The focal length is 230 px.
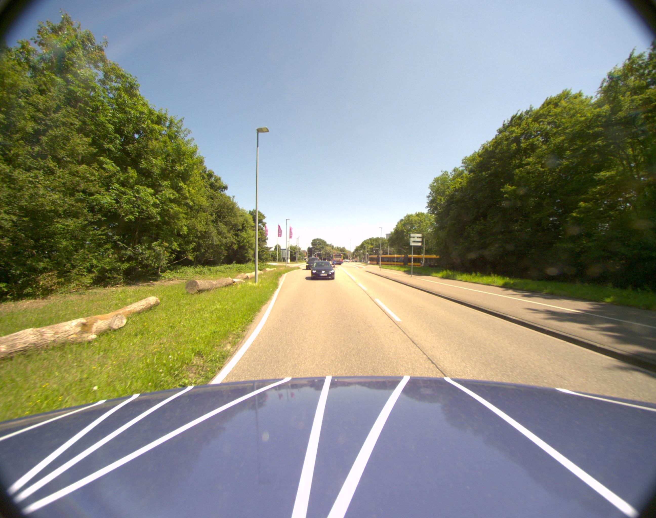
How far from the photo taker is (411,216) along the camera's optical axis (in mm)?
79923

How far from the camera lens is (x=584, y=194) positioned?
1735 cm

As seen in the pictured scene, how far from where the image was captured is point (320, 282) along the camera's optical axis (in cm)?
1626

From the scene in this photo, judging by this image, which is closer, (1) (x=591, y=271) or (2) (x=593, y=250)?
(2) (x=593, y=250)

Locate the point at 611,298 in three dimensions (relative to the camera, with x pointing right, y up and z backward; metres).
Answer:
(10.20, -1.35, -8.34)

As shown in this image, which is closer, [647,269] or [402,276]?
[647,269]

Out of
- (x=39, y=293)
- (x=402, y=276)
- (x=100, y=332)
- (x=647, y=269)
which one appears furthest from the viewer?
(x=402, y=276)

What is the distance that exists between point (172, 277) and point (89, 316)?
9.21 metres

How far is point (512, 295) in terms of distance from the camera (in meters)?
11.0

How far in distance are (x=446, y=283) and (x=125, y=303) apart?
17839mm

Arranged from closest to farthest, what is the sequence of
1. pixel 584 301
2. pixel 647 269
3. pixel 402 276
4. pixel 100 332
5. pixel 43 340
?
pixel 43 340 → pixel 100 332 → pixel 584 301 → pixel 647 269 → pixel 402 276

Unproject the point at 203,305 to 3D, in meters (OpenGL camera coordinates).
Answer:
(-4.07, -1.42, -7.44)

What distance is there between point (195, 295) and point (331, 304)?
5.18 m

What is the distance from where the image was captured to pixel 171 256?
12.3m

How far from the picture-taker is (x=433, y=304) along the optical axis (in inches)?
379

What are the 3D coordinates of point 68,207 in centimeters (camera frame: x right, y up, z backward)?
(-864, 179, -763)

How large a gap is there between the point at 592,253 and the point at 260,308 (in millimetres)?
19003

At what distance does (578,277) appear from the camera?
57.5 feet

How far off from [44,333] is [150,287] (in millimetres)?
8869

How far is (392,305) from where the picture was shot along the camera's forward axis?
868 cm

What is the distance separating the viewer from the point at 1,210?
6.07 meters

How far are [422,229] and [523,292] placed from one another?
6942 centimetres

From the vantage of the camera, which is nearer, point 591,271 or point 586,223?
point 586,223
